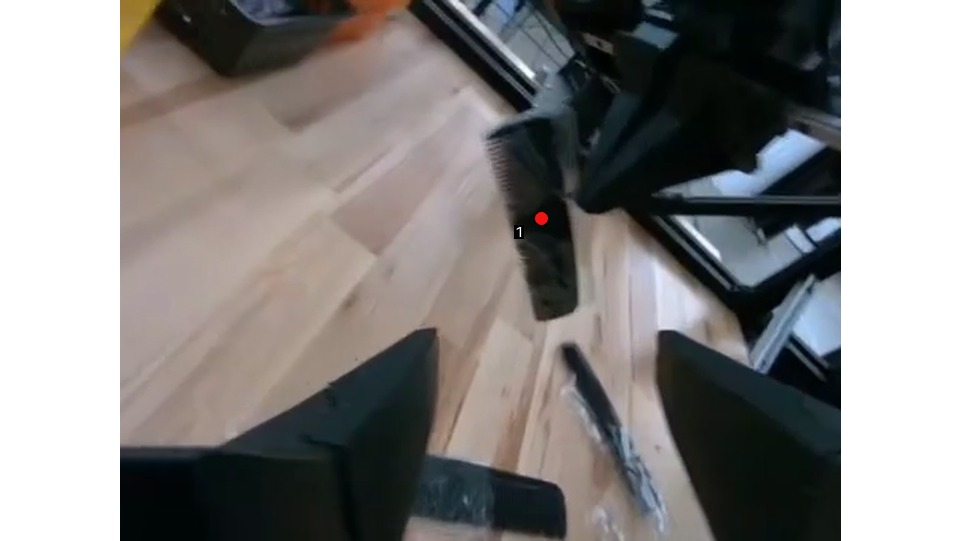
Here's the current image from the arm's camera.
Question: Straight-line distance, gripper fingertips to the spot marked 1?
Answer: 0.119 metres

